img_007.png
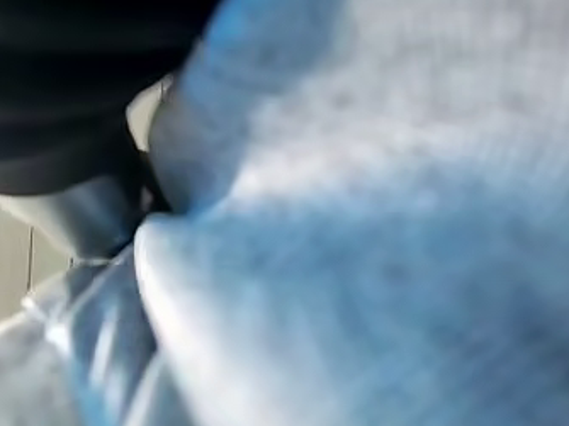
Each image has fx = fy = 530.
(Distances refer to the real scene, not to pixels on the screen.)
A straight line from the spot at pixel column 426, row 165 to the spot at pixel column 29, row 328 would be 73 millimetres long.
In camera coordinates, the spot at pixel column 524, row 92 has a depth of 61 millimetres.
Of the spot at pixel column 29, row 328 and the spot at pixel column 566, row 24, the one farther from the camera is the spot at pixel column 29, row 328.
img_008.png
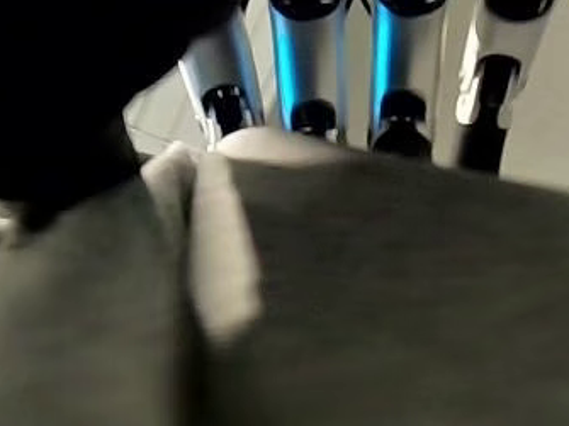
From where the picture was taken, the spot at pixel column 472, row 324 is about 61 millimetres away.
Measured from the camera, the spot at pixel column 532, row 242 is 68 millimetres away.
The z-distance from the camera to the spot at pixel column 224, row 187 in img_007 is 90 millimetres.
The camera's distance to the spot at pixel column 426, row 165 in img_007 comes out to 70 millimetres.
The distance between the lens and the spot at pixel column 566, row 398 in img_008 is 54 millimetres.
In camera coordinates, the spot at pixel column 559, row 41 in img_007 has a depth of 70 millimetres.
